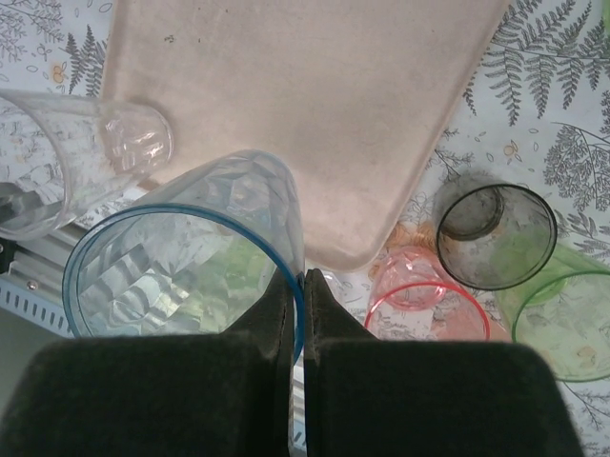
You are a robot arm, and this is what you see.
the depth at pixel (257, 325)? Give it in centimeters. It's 8.7 centimeters away.
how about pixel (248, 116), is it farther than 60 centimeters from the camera no
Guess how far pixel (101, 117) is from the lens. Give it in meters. 0.238 meters from the camera.
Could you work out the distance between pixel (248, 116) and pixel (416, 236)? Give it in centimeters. Estimated: 17.6 centimeters.
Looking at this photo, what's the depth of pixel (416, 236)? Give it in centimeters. I'd estimate 32.6 centimeters.
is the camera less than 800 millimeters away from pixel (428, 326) yes
